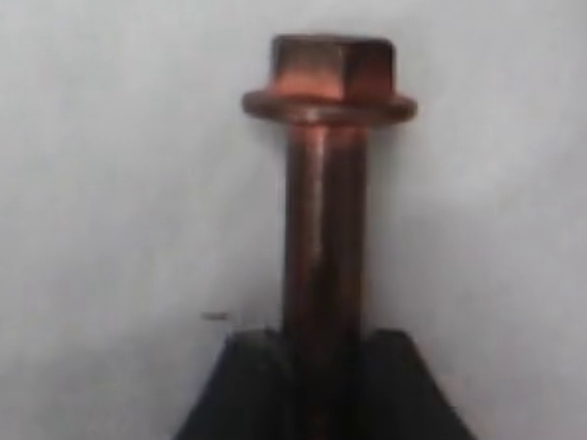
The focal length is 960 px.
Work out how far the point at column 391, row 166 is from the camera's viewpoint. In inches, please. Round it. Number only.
5
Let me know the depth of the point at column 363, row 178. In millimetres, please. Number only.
110
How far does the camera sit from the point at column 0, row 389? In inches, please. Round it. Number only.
5
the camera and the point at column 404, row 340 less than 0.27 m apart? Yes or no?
yes
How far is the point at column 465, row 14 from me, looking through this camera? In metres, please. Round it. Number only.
0.12
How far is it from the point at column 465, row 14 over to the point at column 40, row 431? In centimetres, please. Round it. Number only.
7
